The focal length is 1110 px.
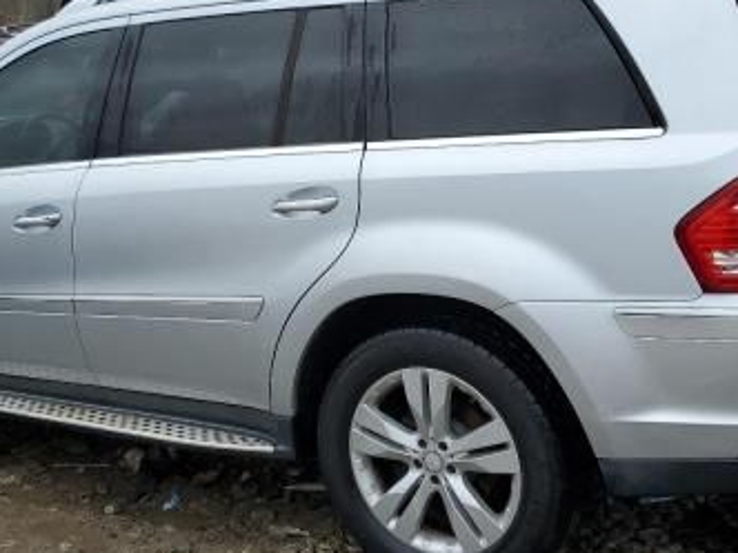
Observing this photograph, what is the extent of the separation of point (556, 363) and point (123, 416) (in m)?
1.65

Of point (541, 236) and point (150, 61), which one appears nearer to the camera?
point (541, 236)

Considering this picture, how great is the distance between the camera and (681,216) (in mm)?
2720

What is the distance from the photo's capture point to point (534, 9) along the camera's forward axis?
302 centimetres

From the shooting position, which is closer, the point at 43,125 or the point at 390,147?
the point at 390,147

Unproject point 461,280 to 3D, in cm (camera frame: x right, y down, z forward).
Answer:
(25, 1, 297)

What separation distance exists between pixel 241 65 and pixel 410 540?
1566mm

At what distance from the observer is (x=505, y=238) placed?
2936mm

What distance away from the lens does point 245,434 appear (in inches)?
139

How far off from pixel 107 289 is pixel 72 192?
1.22 ft

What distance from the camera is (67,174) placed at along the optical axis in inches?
152

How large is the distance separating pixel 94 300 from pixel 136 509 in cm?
85

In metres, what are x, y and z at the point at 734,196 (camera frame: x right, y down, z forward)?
(0.88, -0.19, 2.69)

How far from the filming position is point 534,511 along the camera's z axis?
120 inches

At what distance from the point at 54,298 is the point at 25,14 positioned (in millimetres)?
71147

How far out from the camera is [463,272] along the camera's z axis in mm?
2964

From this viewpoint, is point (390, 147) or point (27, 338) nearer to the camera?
point (390, 147)

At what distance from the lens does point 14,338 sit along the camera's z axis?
410cm

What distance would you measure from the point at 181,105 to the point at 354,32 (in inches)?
26.8

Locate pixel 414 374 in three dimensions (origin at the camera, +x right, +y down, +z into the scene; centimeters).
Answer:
(13, 28, 316)

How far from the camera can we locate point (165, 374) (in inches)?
145
